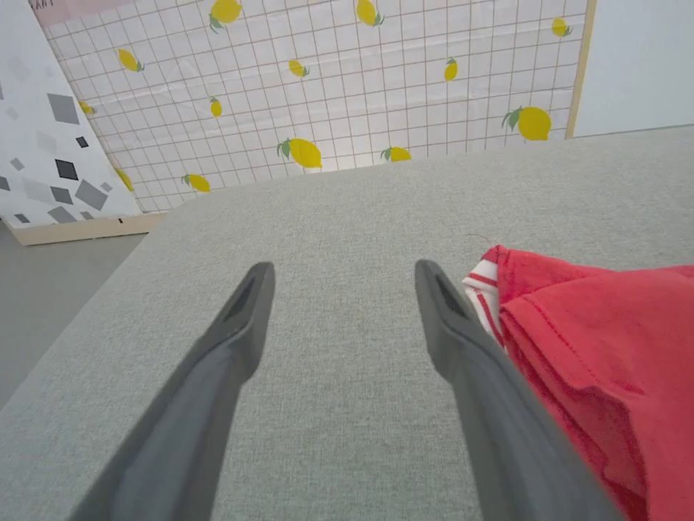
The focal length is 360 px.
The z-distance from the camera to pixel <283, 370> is 22.4 cm.
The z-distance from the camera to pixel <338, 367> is 21.8 cm.
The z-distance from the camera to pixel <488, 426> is 6.4 cm.
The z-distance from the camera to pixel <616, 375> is 15.2 cm.
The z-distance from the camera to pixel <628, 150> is 37.2 cm.
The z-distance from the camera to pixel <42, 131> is 92.6 cm.
